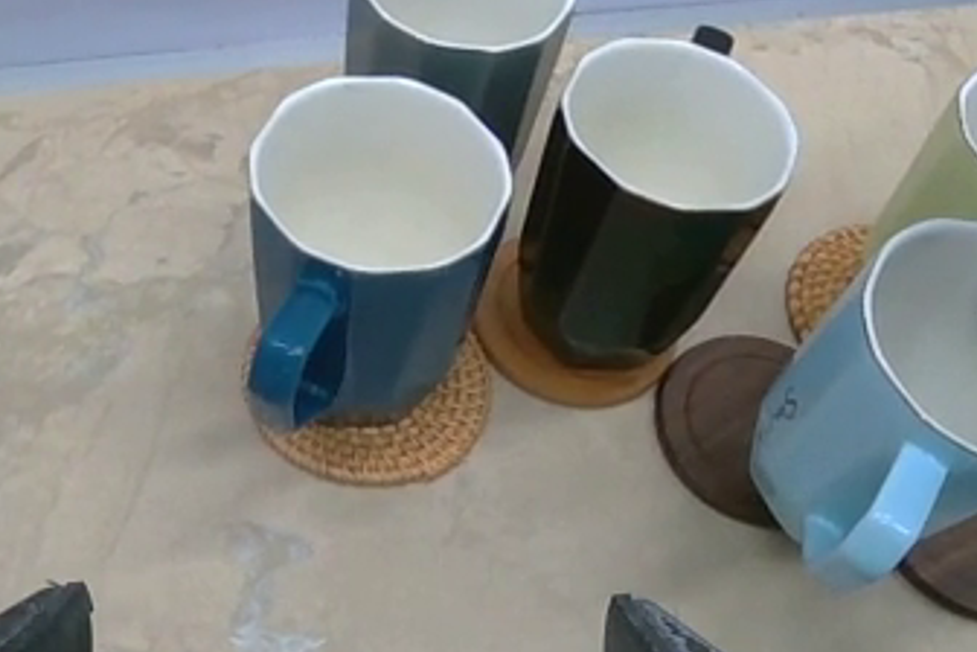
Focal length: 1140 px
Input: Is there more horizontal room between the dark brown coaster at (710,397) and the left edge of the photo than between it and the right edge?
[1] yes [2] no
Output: [1] yes
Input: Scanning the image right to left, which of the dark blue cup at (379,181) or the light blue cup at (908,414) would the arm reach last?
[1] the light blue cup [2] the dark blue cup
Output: [2] the dark blue cup
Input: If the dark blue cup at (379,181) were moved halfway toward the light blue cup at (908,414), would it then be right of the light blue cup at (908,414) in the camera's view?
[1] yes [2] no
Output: [2] no
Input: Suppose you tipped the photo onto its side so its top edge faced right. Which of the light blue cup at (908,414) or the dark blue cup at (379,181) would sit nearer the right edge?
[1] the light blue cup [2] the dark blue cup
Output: [2] the dark blue cup
